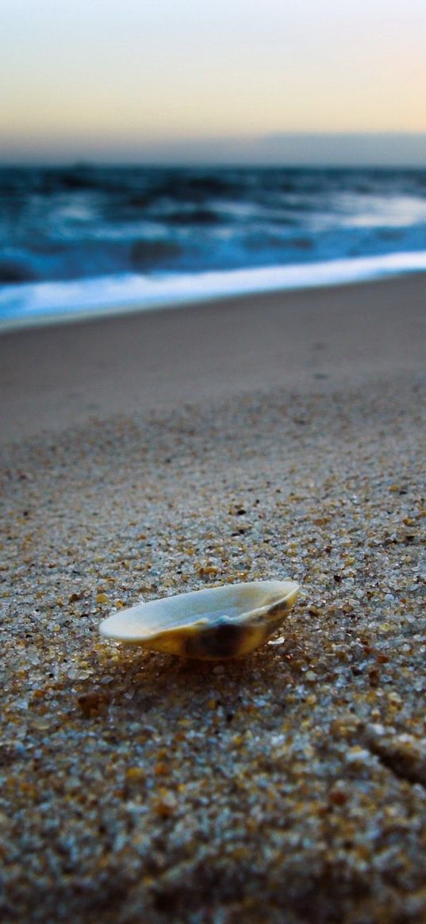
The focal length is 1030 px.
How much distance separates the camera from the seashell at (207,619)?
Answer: ~19.8 cm
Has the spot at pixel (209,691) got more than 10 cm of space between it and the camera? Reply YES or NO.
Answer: YES
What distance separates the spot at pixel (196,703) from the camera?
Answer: ~19.3 cm
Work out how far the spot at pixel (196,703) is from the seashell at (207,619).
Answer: ~1.6 cm
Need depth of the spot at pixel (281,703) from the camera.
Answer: ~19.2 cm
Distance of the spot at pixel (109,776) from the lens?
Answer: ~17.9 cm
